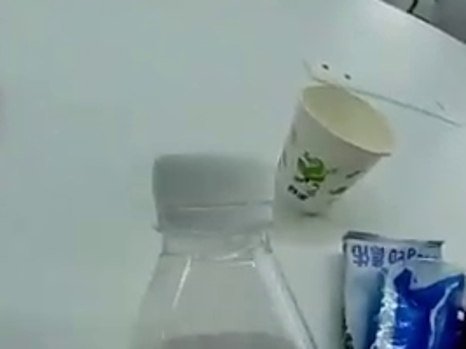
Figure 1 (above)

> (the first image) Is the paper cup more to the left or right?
right
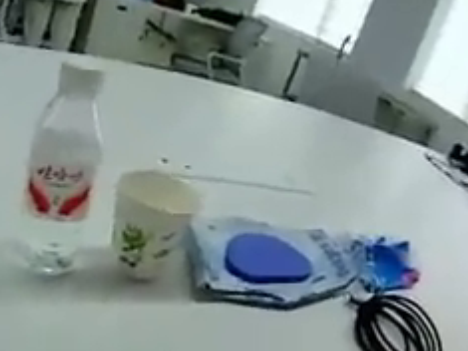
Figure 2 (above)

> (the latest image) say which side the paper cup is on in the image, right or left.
left
